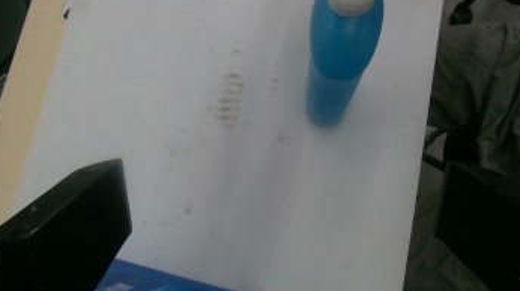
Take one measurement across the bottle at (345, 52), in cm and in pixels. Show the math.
Physical size ≈ 4.4 cm
Endpoints: (312, 51), (372, 54)
Size in pixels = √((372 − 312)² + (54 − 51)²) = 60 px
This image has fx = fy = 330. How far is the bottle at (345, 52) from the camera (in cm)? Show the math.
Distance = focal length × physical size / size in pixels = 330 × 4.4 / 60 = 24.2 cm
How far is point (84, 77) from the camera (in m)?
0.456
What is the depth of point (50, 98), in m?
0.458
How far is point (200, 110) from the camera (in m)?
0.421
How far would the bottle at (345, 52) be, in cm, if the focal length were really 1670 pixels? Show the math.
Distance = focal length × physical size / size in pixels = 1670 × 4.4 / 60 = 122.5 cm
